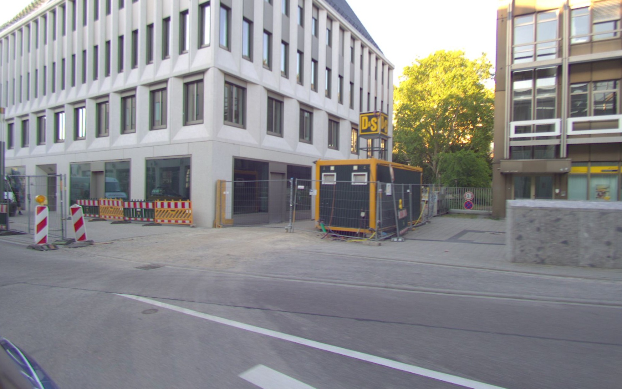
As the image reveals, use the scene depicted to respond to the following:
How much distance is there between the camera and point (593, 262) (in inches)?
285

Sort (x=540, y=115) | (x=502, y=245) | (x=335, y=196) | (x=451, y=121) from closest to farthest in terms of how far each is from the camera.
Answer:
(x=502, y=245), (x=335, y=196), (x=540, y=115), (x=451, y=121)

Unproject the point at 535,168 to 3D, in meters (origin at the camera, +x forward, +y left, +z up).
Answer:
(18.12, -11.44, 1.31)

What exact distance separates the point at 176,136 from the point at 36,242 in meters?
7.63

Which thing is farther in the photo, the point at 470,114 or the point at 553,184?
the point at 470,114

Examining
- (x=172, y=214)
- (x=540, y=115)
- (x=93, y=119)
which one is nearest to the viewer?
(x=172, y=214)

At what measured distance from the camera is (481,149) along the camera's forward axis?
164 feet

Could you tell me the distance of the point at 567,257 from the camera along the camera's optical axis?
294 inches

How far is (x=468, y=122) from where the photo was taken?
53301 millimetres

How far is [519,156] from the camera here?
74.1 ft

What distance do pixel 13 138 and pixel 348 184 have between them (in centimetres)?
2736

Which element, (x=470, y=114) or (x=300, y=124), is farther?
(x=470, y=114)

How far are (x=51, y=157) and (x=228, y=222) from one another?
605 inches

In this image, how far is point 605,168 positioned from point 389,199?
44.3ft

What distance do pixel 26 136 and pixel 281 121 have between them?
20.3m

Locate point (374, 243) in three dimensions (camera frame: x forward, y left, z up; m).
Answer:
(11.19, -1.99, -1.50)

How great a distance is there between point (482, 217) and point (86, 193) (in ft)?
86.5

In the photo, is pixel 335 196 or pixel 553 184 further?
pixel 553 184

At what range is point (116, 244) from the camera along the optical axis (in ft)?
34.3

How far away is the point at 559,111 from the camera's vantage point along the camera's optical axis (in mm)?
18800

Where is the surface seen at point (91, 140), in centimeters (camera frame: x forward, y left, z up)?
(2025, 1247, 296)

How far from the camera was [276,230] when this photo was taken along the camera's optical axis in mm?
15122

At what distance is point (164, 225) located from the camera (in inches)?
630
